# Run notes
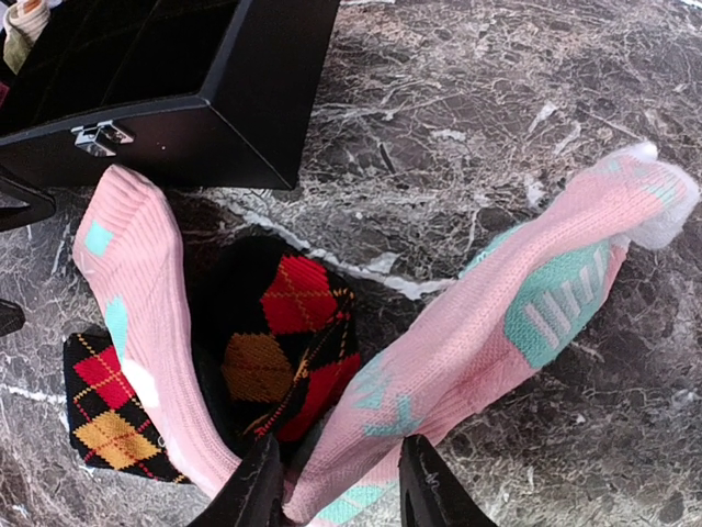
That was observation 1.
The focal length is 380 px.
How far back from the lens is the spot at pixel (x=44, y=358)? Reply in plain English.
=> The camera sees the spot at pixel (x=44, y=358) at a depth of 8.1 inches.
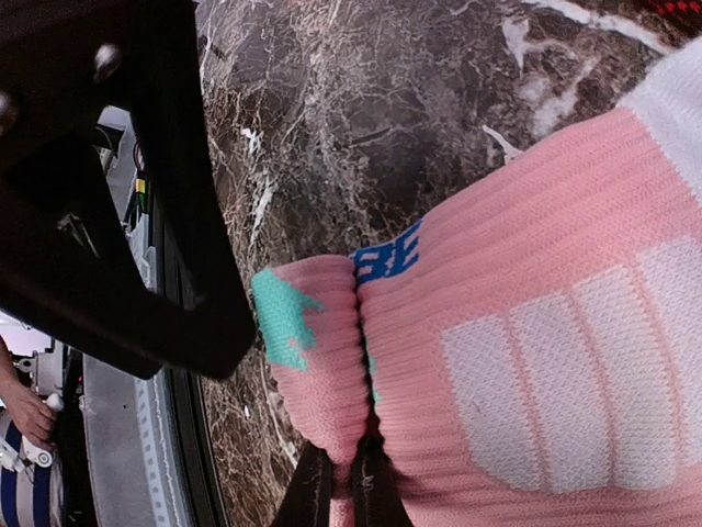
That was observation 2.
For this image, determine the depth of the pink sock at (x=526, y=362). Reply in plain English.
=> The camera is separated from the pink sock at (x=526, y=362) by 2.5 inches.
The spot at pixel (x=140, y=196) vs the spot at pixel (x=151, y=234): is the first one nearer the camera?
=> No.
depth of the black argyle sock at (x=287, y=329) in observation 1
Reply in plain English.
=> The black argyle sock at (x=287, y=329) in observation 1 lies at roughly 6.1 inches from the camera.
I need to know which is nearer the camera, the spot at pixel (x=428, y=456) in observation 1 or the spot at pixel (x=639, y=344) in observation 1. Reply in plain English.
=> Comparing how far the spot at pixel (x=428, y=456) in observation 1 and the spot at pixel (x=639, y=344) in observation 1 are from the camera, the nearer is the spot at pixel (x=428, y=456) in observation 1.
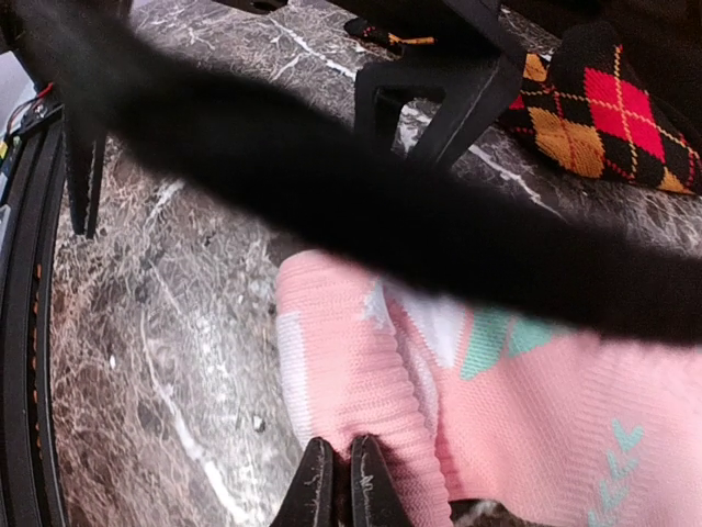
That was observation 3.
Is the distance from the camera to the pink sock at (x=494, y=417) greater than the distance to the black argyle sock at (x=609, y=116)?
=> No.
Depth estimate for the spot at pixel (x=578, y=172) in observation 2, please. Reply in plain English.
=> The spot at pixel (x=578, y=172) in observation 2 appears at a camera distance of 2.5 inches.
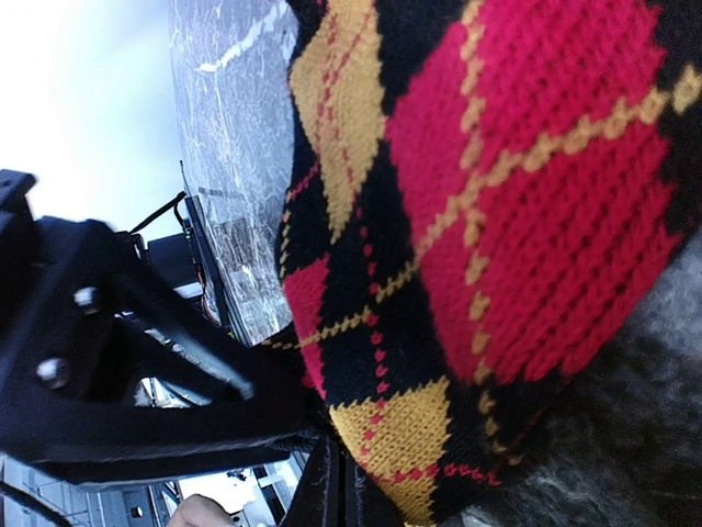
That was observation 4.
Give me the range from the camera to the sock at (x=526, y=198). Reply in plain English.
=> In camera coordinates, the sock at (x=526, y=198) has a depth of 1.4 inches.
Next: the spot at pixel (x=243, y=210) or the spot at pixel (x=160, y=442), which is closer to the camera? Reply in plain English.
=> Looking at the spot at pixel (x=243, y=210) and the spot at pixel (x=160, y=442), what sits nearer the lens is the spot at pixel (x=160, y=442).
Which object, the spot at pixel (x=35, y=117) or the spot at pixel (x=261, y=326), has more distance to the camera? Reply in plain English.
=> Of the spot at pixel (x=35, y=117) and the spot at pixel (x=261, y=326), the one farther from the camera is the spot at pixel (x=35, y=117).
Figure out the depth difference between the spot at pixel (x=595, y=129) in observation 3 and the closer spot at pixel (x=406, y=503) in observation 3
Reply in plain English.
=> Depth-wise, the spot at pixel (x=595, y=129) in observation 3 exceeds the spot at pixel (x=406, y=503) in observation 3 by 2.3 inches.
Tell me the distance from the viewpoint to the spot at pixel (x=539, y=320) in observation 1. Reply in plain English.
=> The spot at pixel (x=539, y=320) in observation 1 has a depth from the camera of 4.8 inches.
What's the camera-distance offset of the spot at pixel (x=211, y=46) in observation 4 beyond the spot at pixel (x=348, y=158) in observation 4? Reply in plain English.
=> The depth of the spot at pixel (x=211, y=46) in observation 4 exceeds that of the spot at pixel (x=348, y=158) in observation 4 by 4.0 inches.
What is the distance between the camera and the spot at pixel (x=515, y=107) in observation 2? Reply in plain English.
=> The spot at pixel (x=515, y=107) in observation 2 sits 3.4 inches from the camera.
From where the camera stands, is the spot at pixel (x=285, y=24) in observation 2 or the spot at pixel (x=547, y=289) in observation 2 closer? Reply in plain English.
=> Between the spot at pixel (x=547, y=289) in observation 2 and the spot at pixel (x=285, y=24) in observation 2, the nearer to the camera turns out to be the spot at pixel (x=547, y=289) in observation 2.
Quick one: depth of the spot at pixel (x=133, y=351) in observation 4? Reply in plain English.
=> Relative to the camera, the spot at pixel (x=133, y=351) in observation 4 sits at a depth of 4.6 inches.
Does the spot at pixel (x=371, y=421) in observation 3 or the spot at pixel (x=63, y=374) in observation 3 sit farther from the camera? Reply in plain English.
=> As for the spot at pixel (x=371, y=421) in observation 3 and the spot at pixel (x=63, y=374) in observation 3, the farther away is the spot at pixel (x=63, y=374) in observation 3.
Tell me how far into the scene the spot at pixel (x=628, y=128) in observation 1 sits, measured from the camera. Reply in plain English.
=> The depth at the spot at pixel (x=628, y=128) in observation 1 is 5.5 inches.
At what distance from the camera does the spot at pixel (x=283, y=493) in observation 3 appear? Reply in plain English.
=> The image puts the spot at pixel (x=283, y=493) in observation 3 at a depth of 4.1 inches.
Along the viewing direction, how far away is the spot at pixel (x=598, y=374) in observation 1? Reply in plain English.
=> The spot at pixel (x=598, y=374) in observation 1 is at a depth of 5.0 inches.
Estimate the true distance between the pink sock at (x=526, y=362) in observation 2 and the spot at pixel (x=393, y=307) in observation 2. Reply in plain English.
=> The direct distance between the pink sock at (x=526, y=362) in observation 2 and the spot at pixel (x=393, y=307) in observation 2 works out to 1.3 inches.
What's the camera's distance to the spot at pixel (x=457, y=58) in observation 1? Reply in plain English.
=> The spot at pixel (x=457, y=58) in observation 1 appears at a camera distance of 6.7 inches.
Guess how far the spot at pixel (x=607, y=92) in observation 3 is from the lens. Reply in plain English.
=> The camera is separated from the spot at pixel (x=607, y=92) in observation 3 by 5.3 inches.
